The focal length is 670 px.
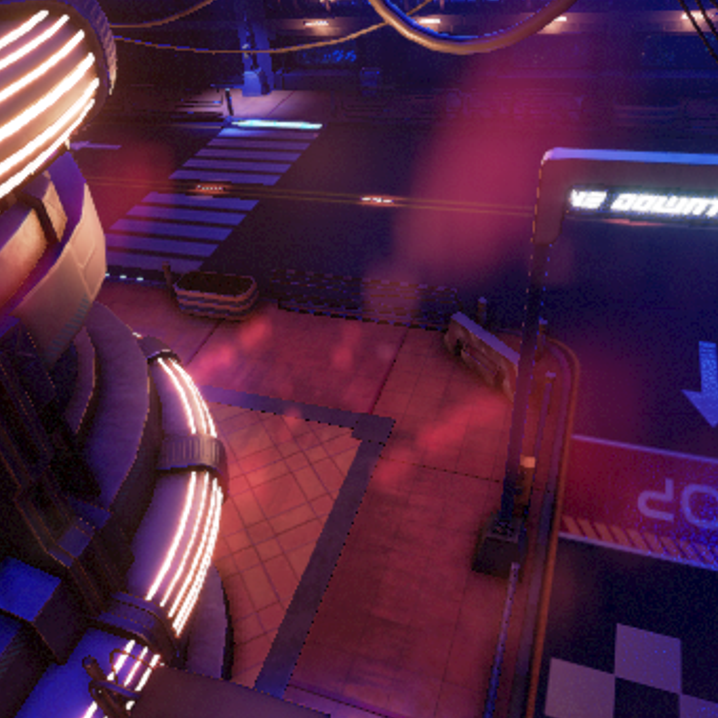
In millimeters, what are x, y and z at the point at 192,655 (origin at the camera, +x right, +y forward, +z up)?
(-2551, 9862, -4525)

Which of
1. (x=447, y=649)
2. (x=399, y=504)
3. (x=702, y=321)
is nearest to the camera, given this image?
(x=447, y=649)

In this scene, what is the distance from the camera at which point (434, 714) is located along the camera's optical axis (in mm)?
9823

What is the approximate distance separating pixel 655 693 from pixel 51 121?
35.7 ft

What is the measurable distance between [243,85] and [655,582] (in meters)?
30.1

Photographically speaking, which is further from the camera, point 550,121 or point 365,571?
point 550,121

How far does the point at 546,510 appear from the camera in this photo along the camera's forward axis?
1266 cm

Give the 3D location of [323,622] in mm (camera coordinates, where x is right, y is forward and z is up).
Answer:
(-633, 11061, -4431)

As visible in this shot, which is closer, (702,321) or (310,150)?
(702,321)

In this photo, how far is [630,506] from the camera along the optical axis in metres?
12.9

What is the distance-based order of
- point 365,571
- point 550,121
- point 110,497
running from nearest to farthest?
1. point 110,497
2. point 365,571
3. point 550,121

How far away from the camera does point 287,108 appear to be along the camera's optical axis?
101ft

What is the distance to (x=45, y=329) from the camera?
5.27 meters

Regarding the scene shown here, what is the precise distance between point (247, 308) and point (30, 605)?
12.8 m

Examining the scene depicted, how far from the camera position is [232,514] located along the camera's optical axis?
12.9 metres

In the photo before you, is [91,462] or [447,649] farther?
[447,649]

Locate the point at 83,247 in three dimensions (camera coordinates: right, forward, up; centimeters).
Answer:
(-251, 598, 100)

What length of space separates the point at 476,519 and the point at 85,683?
8.31 meters

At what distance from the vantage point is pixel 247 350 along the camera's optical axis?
17.0 metres

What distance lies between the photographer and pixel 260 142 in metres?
28.5

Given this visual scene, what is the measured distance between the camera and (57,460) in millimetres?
6094

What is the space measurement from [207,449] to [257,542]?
523cm

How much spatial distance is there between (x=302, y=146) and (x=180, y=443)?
72.9ft
